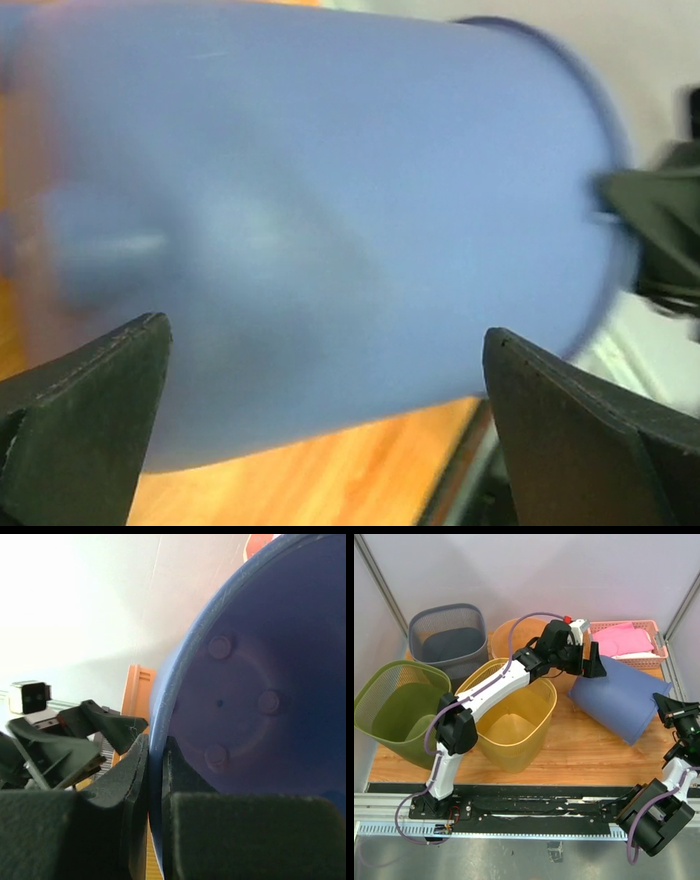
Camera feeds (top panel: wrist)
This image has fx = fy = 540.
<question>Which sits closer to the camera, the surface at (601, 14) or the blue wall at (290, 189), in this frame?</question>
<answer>The blue wall at (290, 189).</answer>
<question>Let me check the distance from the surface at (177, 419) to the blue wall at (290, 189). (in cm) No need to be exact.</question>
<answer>~8 centimeters.</answer>
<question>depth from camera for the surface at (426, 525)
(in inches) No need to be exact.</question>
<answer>~19 inches.</answer>
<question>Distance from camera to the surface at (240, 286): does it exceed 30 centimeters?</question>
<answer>Nope.</answer>
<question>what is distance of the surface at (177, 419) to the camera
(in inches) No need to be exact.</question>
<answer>~7 inches.</answer>
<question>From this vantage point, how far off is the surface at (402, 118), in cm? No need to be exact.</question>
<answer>~21 centimeters.</answer>
